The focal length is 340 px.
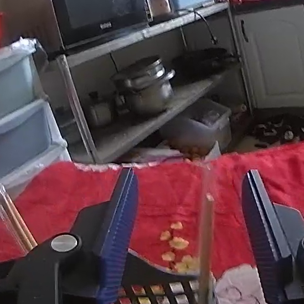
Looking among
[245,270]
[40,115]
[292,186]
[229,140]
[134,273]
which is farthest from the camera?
[229,140]

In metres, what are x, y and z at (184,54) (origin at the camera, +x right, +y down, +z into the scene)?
(0.186, -0.557, 1.901)

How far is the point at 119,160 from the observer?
1251 millimetres

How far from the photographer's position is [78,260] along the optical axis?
84 millimetres

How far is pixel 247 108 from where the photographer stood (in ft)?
6.243

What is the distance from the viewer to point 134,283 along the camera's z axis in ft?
0.760

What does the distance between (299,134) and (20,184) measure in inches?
54.76

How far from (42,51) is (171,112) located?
1.958ft

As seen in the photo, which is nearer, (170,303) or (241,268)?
(170,303)

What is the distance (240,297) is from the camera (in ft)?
1.031

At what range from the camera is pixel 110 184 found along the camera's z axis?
2.033 ft

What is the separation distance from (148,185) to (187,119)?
3.295 feet

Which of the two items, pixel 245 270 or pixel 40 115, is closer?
pixel 245 270

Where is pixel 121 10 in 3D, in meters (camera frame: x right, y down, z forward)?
(-0.116, -0.496, 1.128)

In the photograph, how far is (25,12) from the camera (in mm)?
1047

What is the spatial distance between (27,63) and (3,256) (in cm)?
62.4

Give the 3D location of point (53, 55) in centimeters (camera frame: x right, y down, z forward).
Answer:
(-32.0, -29.7, 102.5)

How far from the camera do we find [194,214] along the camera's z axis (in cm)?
45.8

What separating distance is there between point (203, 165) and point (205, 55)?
136.0 centimetres

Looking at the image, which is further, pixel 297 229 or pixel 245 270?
pixel 245 270

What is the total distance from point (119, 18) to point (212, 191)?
84.6 centimetres

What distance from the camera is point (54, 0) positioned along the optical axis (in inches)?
37.40

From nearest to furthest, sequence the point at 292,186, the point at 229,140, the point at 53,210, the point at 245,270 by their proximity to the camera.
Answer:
1. the point at 245,270
2. the point at 292,186
3. the point at 53,210
4. the point at 229,140
